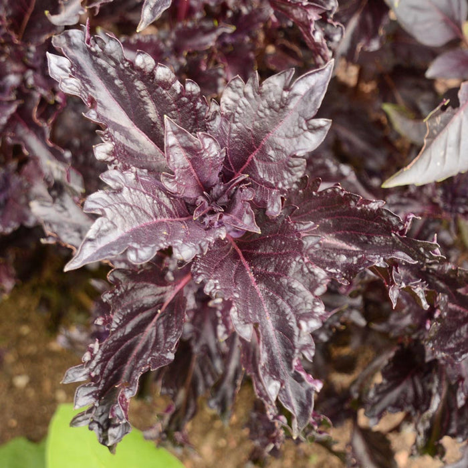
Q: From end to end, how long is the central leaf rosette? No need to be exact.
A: roughly 43 mm
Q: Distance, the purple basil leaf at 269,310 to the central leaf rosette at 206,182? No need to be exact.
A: roughly 46 mm
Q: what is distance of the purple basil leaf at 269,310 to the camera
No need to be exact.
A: roughly 230 mm
